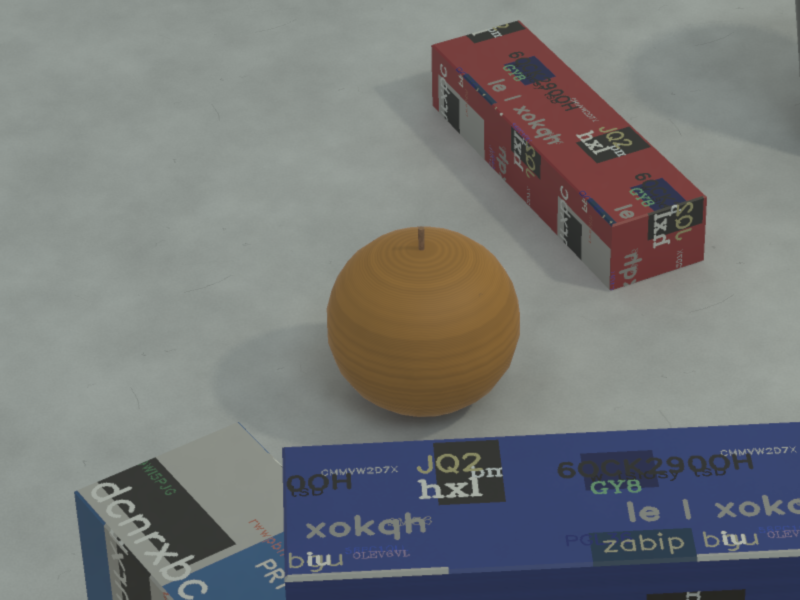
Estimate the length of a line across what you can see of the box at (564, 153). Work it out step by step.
Real size ≈ 5.8 cm
Edge pixels: (521, 196), (612, 108)
Size in pixels = sqrt((612 - 521)^2 + (196 - 108)^2) = 127 px
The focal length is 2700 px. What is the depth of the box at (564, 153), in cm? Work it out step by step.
Distance = focal length * real size / size in pixels = 2700 * 5.8 / 127 = 123.3 cm
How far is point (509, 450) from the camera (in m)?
0.669
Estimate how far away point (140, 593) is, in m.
0.826
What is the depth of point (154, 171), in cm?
126.5
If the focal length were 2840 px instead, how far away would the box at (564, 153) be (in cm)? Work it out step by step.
Distance = focal length * real size / size in pixels = 2840 * 5.8 / 127 = 129.7 cm
